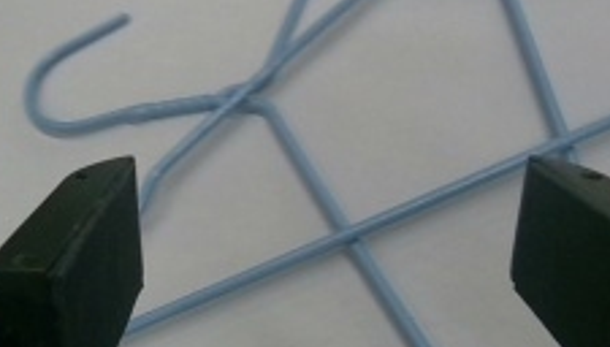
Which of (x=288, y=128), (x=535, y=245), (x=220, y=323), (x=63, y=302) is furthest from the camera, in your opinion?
(x=288, y=128)

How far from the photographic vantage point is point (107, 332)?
0.267 feet

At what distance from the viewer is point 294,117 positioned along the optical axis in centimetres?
22.3

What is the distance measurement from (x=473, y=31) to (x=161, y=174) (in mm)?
133

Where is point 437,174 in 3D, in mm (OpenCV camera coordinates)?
(45, 0, 206)

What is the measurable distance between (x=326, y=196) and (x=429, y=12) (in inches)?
3.65

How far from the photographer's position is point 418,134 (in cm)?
21.5

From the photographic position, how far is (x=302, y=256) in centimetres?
19.5

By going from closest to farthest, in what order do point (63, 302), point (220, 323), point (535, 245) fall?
1. point (63, 302)
2. point (535, 245)
3. point (220, 323)

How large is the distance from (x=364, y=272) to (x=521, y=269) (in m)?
0.09

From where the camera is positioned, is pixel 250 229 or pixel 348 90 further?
pixel 348 90

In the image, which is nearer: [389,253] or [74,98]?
[389,253]

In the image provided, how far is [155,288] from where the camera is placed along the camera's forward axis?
0.20 metres

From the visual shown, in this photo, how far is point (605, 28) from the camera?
0.753ft

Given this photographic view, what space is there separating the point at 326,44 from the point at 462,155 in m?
0.07

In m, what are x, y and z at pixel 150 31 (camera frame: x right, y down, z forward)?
(-0.067, -0.062, 0.251)

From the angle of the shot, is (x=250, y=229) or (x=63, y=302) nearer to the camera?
(x=63, y=302)

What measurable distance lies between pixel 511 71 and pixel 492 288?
8.5 cm

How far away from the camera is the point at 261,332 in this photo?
0.18 meters

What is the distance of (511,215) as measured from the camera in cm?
19.6

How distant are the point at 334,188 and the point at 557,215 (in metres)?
0.12

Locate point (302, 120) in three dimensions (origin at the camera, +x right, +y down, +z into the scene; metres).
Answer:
(-0.001, -0.020, 0.222)

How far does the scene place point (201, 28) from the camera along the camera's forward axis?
0.25 m
